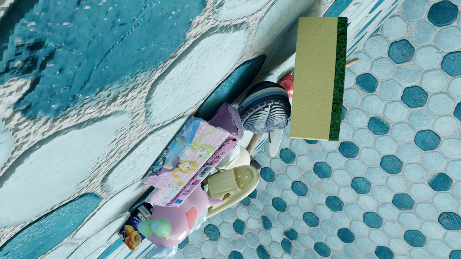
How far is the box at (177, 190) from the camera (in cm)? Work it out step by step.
Edges: (235, 107), (148, 202)
Actual span ≈ 23.5 cm
Apparent span = √((235 - 148)² + (202 - 107)²) = 129 px
Focal length ≈ 330 px
Depth = focal length × actual span / apparent span = 330 × 23.5 / 129 = 60.1 cm
